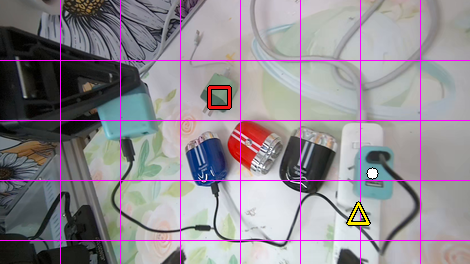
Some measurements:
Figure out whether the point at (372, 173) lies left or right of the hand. Right
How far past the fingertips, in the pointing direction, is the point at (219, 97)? Approximately 23.1 cm
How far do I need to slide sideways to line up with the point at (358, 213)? 9.7 cm to the right
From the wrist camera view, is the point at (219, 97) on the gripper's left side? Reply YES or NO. YES
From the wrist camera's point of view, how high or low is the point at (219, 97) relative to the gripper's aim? 2.7 cm up
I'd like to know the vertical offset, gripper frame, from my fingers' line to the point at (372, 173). 0.5 cm up
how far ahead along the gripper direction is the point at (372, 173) Approximately 6.8 cm
